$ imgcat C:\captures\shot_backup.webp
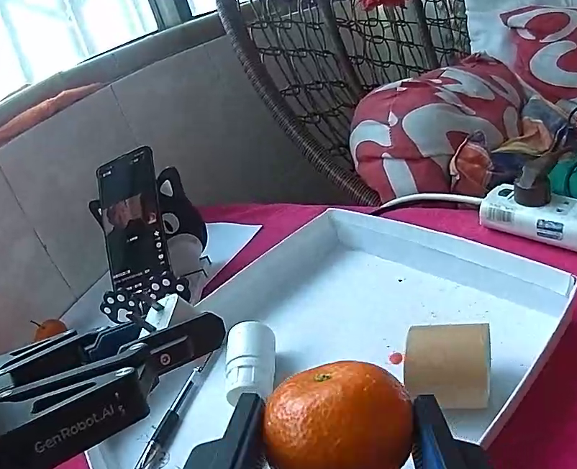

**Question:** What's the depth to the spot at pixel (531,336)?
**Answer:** 26.2 cm

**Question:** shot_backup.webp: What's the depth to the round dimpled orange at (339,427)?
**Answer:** 9.3 cm

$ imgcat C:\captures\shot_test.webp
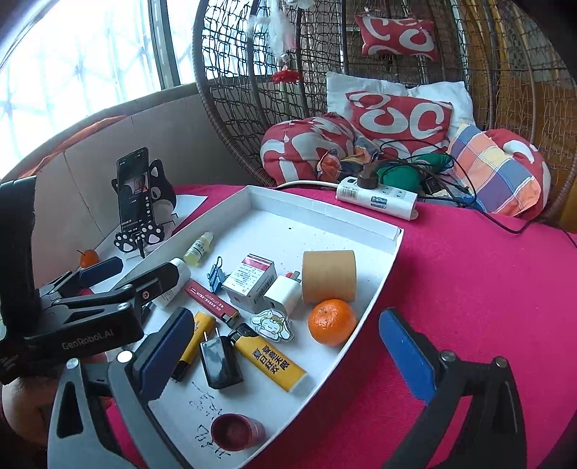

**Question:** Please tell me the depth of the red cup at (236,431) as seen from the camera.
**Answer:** 10.8 cm

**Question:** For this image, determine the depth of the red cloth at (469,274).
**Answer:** 19.9 cm

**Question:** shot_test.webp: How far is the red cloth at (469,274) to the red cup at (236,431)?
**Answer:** 28.5 cm

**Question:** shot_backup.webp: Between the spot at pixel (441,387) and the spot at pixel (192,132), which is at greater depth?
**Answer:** The spot at pixel (192,132)

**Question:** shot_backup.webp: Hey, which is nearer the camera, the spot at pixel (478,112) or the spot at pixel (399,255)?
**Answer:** The spot at pixel (399,255)

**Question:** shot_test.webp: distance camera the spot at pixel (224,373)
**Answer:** 15.7 cm

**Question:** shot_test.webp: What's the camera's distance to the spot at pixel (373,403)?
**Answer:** 13.3 cm

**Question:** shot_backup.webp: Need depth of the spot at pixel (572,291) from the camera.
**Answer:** 23.2 cm

